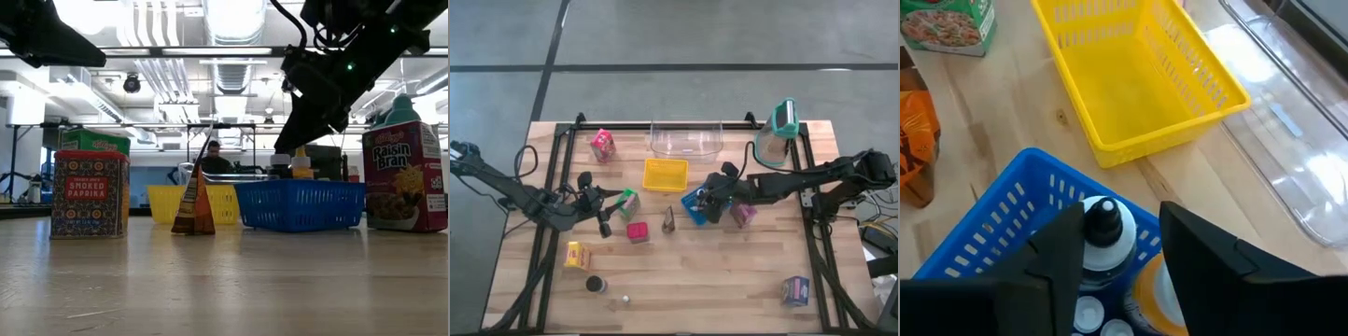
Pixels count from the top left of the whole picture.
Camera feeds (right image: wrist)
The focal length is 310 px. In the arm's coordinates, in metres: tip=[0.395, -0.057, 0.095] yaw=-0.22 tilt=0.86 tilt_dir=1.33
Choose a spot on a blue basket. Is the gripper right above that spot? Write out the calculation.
Blue basket: pixel (991, 229)
Spot straight below the gripper: (1128, 220)
Offset right in the picture ≈ -0.070 m
Offset up in the picture ≈ 0.016 m, after correcting for the viewing angle (in raw pixels, the point is below the landing spot)
Picture right, in the arm's axes = (cos(yaw), sin(yaw)) = (cos(-0.22), sin(-0.22)) = (0.976, -0.218)
Picture up, in the arm's axes = (-sin(yaw), cos(yaw)) = (0.218, 0.976)
Move = offset right · picture right + offset up · picture up = -0.070 · (0.976, -0.218) + 0.016 · (0.218, 0.976) = (-0.065, 0.031) m
Goal = tip + move = (0.395, -0.057) + (-0.065, 0.031) = (0.330, -0.026) m
Length of the move = √((-0.065)² + 0.031²) = 0.072 m
Lined up (within 0.02 m)? 0.072 ≥ 0.02, so no
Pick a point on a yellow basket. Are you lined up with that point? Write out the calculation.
Yellow basket: pixel (1129, 78)
Spot straight below the gripper: (1128, 220)
Offset right in the picture ≈ 0.019 m
Offset up in the picture ≈ 0.167 m
Picture right, in the arm's axes = (cos(yaw), sin(yaw)) = (cos(-0.22), sin(-0.22)) = (0.976, -0.218)
Picture up, in the arm's axes = (-sin(yaw), cos(yaw)) = (0.218, 0.976)
Move = offset right · picture right + offset up · picture up = 0.019 · (0.976, -0.218) + 0.167 · (0.218, 0.976) = (0.055, 0.159) m
Goal = tip + move = (0.395, -0.057) + (0.055, 0.159) = (0.450, 0.102) m
Length of the move = √(0.055² + 0.159²) = 0.168 m
Lined up (within 0.02 m)? 0.168 ≥ 0.02, so no
